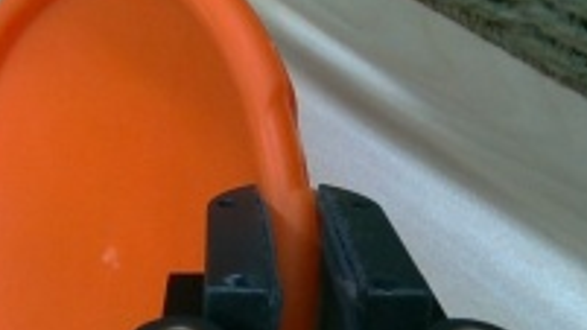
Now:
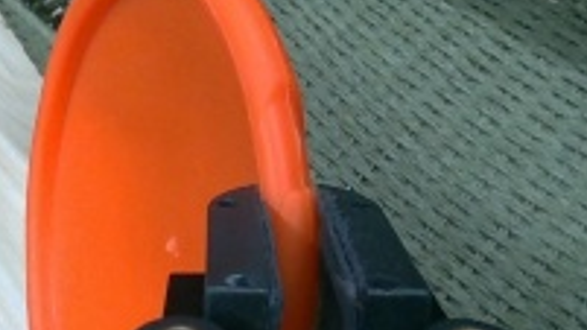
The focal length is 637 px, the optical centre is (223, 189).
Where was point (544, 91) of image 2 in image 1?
out of view
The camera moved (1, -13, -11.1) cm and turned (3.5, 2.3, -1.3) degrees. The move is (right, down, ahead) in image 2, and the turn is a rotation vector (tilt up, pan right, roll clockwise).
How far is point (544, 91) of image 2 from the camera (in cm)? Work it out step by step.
In image 1: out of view, so can't triangulate
Depth ~ 36.8 cm
